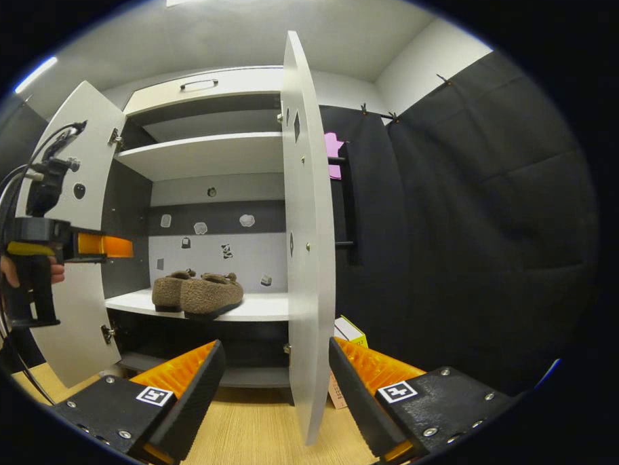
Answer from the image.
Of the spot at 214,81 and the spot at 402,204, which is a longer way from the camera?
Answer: The spot at 402,204 is farther.
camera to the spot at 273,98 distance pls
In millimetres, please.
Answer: About 497 mm from the camera.
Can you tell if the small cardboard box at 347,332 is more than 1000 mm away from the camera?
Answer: No
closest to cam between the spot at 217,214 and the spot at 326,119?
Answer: Going with the spot at 217,214.
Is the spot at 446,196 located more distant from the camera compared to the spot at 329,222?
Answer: Yes
